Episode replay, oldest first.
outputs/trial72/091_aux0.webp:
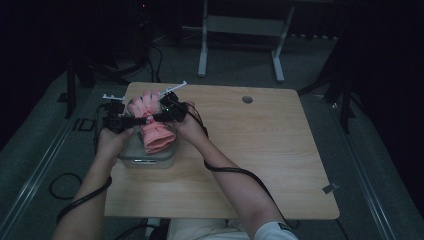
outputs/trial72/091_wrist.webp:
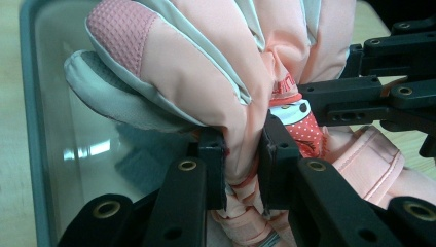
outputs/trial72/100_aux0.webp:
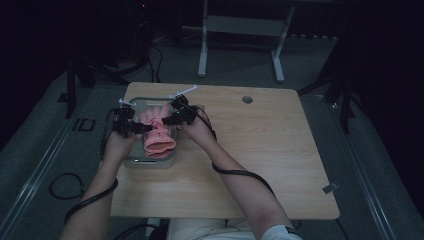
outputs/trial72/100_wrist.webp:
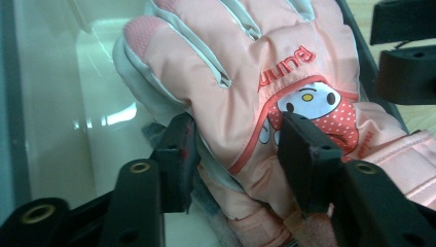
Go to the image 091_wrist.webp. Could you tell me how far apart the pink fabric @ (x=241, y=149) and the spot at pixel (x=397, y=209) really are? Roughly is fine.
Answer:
approx 0.05 meters
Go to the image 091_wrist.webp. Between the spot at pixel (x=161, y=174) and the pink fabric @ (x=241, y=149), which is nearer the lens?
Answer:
The pink fabric @ (x=241, y=149) is nearer.
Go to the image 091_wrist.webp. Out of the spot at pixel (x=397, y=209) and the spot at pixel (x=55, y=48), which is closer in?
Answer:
It looks like the spot at pixel (x=397, y=209) is nearer.
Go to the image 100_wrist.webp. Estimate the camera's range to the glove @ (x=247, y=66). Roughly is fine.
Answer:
About 0.10 meters.
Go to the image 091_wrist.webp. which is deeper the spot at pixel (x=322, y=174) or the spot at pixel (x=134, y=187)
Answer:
The spot at pixel (x=134, y=187), I'd say.
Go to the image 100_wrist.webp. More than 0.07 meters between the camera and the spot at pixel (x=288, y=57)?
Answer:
Yes
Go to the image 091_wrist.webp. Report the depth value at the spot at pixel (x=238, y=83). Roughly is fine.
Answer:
About 0.08 meters from the camera.
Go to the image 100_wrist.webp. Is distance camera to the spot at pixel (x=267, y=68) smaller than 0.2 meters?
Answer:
Yes
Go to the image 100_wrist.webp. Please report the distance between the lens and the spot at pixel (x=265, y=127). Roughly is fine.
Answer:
Close to 0.09 meters.
